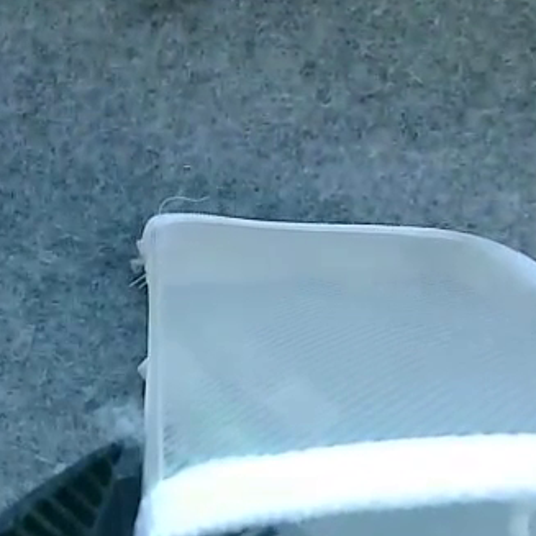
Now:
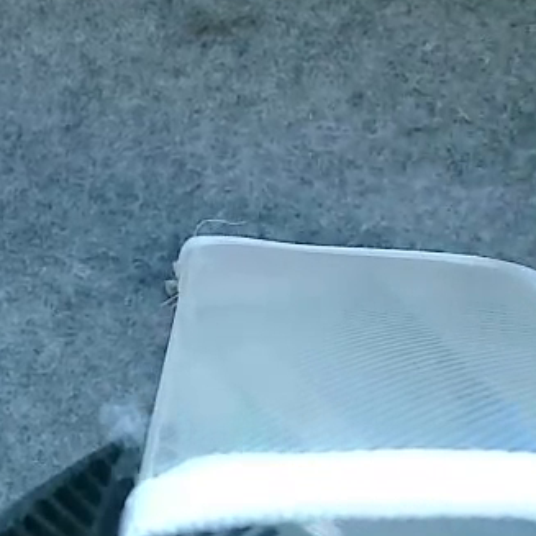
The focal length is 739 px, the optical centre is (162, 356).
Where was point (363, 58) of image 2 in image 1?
[313, 26]
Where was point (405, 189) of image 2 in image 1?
[361, 156]
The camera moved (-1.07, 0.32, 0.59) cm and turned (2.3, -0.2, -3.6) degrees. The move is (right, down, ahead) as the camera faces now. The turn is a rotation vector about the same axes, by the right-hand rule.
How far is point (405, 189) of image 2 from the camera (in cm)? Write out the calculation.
In image 1: (361, 156)
Lens distortion: small
With the camera's turn undone = (361, 156) rotated by (-2.3, 0.2, 3.6) degrees = (373, 200)
Parallax in x = 373 - 405 = -32 px
Pixels from centre = 373 - 162 = 211 px
Depth = (focal length × move right - pixels from centre × move ahead) / parallax = (739 × (-1.07) - 211 × 0.59) / (-32) = (-790.73 - 124.49) / (-32) = -915.22 / (-32) = 28.6 cm
